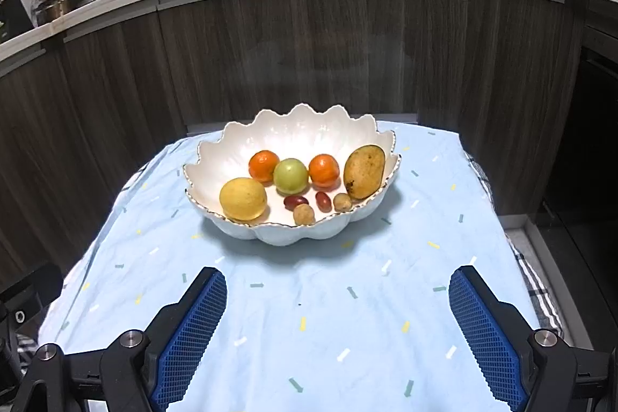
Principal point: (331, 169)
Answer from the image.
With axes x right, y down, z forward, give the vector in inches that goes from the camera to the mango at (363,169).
[1.3, -0.4, 15.8]
